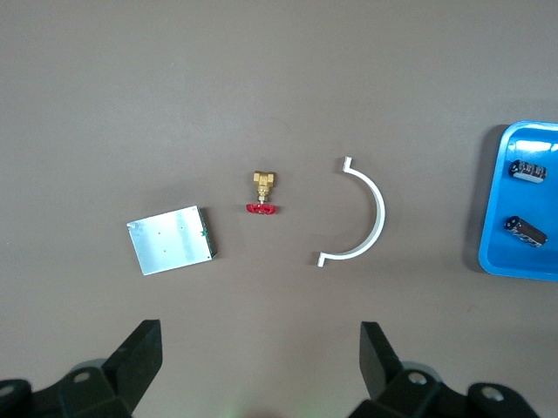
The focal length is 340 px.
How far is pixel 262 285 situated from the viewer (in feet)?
2.080

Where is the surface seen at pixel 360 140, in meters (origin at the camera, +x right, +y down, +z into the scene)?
(0.137, -0.126, 0.590)

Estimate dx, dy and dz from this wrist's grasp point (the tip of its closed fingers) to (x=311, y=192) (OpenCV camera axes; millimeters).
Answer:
(64, -99, 441)

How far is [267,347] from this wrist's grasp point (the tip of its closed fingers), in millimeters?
527

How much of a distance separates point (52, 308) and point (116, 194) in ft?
0.873

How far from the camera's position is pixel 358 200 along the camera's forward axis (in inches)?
23.82

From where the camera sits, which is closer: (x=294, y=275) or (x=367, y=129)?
(x=367, y=129)

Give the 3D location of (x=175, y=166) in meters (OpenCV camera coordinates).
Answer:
(-0.191, -0.083, 0.607)

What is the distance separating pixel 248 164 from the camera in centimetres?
60.3

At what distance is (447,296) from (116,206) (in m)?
0.637

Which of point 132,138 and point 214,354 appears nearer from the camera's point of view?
point 132,138

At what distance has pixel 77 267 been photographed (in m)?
0.641

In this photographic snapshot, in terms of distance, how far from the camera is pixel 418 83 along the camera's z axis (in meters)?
0.572

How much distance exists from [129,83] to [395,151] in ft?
1.578

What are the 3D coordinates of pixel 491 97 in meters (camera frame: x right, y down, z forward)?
(0.358, -0.196, 0.572)

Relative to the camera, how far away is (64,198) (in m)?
0.622

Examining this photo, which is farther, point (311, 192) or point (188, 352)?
point (188, 352)

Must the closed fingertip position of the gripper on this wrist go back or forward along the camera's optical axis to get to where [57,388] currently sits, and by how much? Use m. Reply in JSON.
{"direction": "back", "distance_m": 0.063}

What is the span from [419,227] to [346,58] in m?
0.323

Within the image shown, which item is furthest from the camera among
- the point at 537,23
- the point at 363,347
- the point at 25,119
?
the point at 25,119

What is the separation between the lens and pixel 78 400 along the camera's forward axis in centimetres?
9.3

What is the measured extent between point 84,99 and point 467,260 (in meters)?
0.749

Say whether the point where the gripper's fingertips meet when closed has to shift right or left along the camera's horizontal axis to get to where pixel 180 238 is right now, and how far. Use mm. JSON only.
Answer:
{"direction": "left", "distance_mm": 165}

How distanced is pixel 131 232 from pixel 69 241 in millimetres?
148

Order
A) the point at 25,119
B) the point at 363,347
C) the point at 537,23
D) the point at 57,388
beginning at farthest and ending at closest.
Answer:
the point at 25,119
the point at 537,23
the point at 363,347
the point at 57,388

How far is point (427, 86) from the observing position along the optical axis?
57.3 cm

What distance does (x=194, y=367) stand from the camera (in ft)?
2.176
